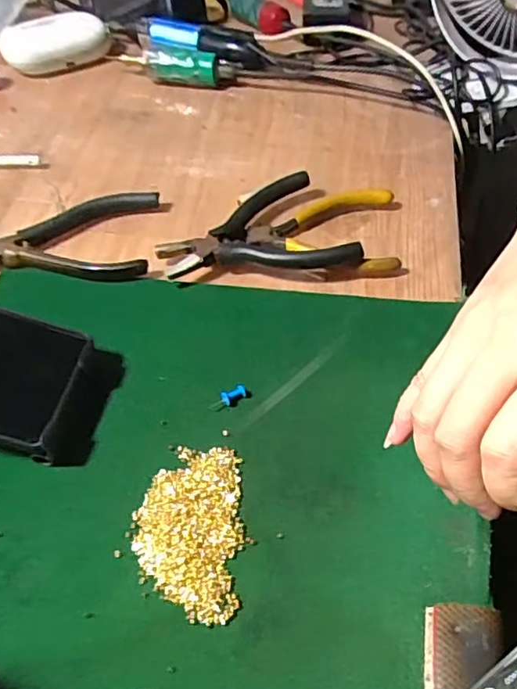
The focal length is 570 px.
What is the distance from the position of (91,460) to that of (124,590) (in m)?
0.076

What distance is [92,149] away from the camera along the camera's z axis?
502 millimetres

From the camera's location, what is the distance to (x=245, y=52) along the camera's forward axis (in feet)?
1.792

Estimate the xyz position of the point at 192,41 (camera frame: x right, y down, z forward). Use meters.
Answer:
(-0.051, -0.262, 0.564)

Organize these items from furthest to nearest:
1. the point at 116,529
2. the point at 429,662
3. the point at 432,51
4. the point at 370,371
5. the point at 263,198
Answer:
the point at 432,51 > the point at 263,198 > the point at 370,371 > the point at 116,529 > the point at 429,662

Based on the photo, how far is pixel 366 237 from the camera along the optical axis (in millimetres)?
415

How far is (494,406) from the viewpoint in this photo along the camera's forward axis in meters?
0.180

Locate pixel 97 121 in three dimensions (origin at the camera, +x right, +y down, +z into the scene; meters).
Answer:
(-0.128, -0.179, 0.533)

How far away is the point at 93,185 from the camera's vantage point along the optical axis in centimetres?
47.7

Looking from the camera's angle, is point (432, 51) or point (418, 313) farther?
point (432, 51)

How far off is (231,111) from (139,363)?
11.25 inches

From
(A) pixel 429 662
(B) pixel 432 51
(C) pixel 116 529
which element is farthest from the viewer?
(B) pixel 432 51

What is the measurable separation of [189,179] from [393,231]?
0.162 m

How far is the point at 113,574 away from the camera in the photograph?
27.0 cm

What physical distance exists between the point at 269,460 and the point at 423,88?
38.0cm

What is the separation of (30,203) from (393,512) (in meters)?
0.350

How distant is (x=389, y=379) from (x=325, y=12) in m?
0.427

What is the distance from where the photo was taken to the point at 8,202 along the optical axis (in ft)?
1.521

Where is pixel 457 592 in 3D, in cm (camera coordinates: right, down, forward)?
(9.5, 11.8, 24.4)

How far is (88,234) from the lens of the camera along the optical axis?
0.434 metres

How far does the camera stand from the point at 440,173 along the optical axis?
462mm

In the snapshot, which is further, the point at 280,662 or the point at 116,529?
the point at 116,529

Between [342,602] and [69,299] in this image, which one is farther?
[69,299]
